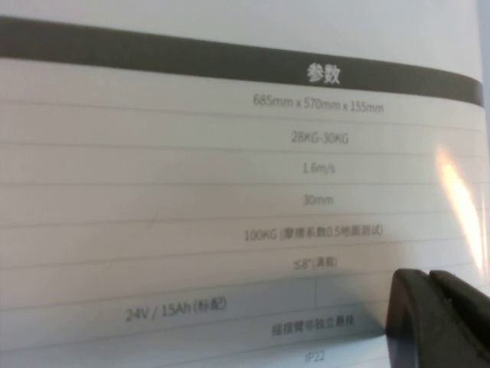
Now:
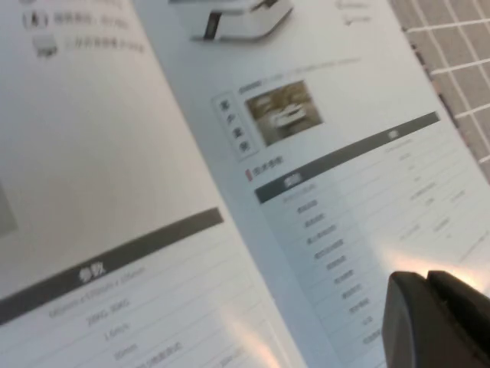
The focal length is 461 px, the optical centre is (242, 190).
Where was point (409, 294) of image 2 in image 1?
on the gripper
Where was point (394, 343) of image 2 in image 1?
on the gripper
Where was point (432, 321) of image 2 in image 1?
on the gripper
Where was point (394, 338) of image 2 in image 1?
on the gripper
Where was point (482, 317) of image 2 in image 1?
on the gripper
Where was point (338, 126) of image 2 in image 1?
out of view
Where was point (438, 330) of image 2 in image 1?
on the gripper
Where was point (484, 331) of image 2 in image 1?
on the gripper
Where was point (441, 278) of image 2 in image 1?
on the gripper
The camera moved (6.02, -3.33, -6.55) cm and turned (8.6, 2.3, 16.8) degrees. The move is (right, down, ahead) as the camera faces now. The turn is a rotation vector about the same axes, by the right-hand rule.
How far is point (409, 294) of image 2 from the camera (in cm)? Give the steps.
In image 1: it moves with the camera, so can't triangulate
Estimated depth: about 9.7 cm
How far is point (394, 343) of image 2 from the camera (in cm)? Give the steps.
In image 1: it moves with the camera, so can't triangulate
Estimated depth: about 10.4 cm
